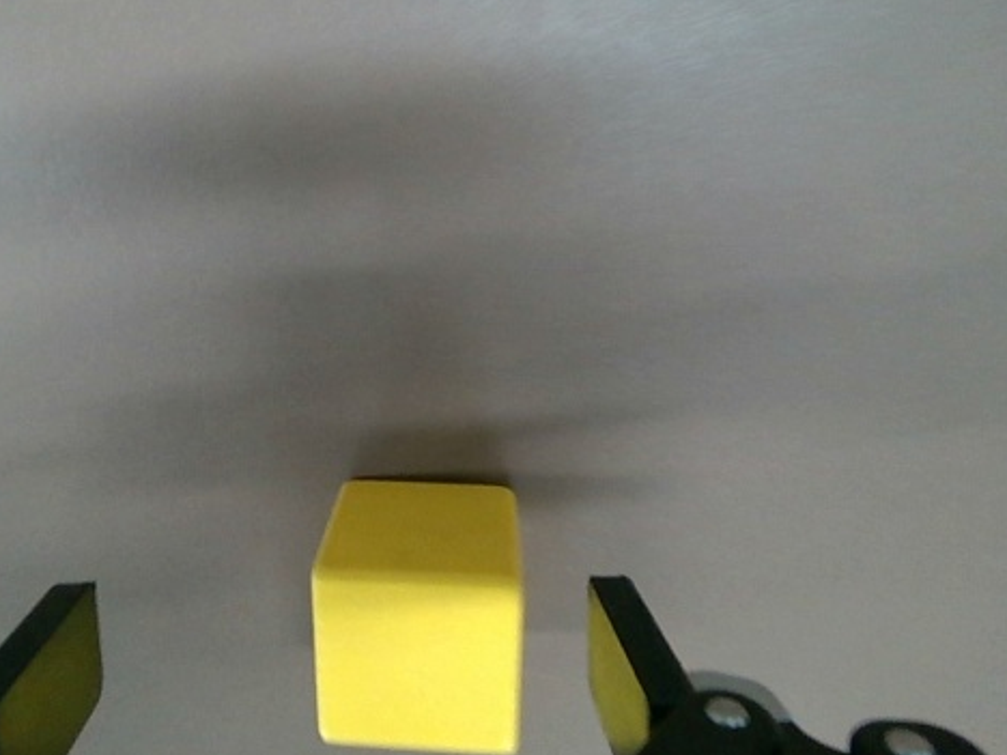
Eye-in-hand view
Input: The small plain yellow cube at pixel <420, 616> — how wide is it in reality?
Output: About 5.1 centimeters
